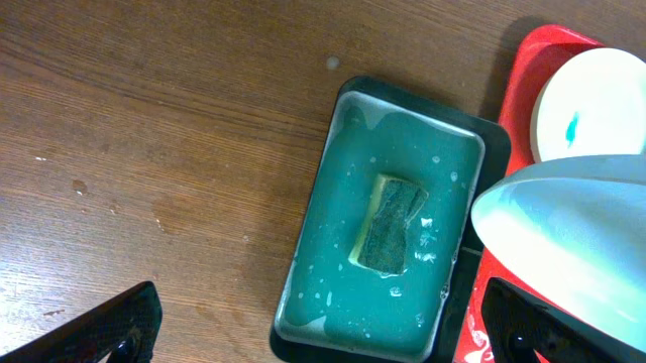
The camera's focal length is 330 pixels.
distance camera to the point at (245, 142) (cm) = 32.1
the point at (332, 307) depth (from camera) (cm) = 33.3
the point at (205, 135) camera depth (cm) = 31.4
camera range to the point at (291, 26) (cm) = 32.8
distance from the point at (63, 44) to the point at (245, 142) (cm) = 18.0
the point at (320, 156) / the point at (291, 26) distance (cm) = 13.4
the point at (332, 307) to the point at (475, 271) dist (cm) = 15.2
